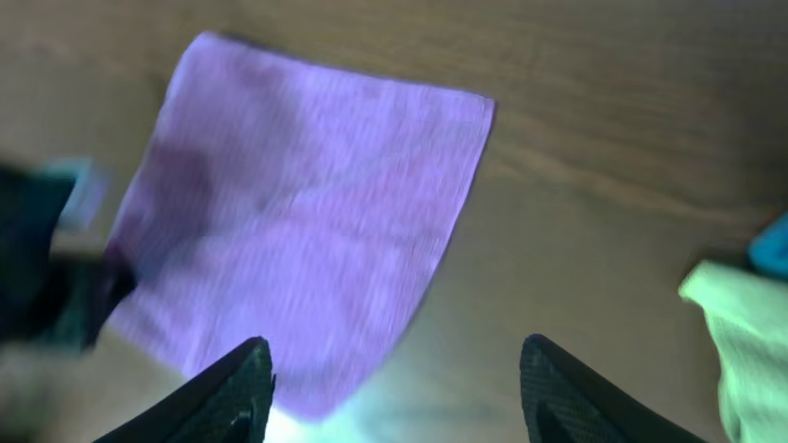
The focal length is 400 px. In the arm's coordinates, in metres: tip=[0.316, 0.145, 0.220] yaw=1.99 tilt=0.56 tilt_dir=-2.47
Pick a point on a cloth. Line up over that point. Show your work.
Cloth: pixel (293, 198)
Going straight down, the gripper lands at: (437, 295)
Offset right in the picture ≈ -0.123 m
Offset up in the picture ≈ 0.082 m
Picture right, in the arm's axes = (cos(yaw), sin(yaw)) = (cos(1.99), sin(1.99)) = (-0.407, 0.913)
Picture up, in the arm's axes = (-sin(yaw), cos(yaw)) = (-0.913, -0.407)
Move = offset right * picture right + offset up * picture up = -0.123 * (-0.407, 0.913) + 0.082 * (-0.913, -0.407) = (-0.025, -0.146) m
Goal = tip + move = (0.316, 0.145) + (-0.025, -0.146) = (0.291, -0.001) m
Distance to move = sqrt((-0.025)^2 + (-0.146)^2) = 0.148 m
Already lined up (within 0.02 m)? 0.148 >= 0.02, so no
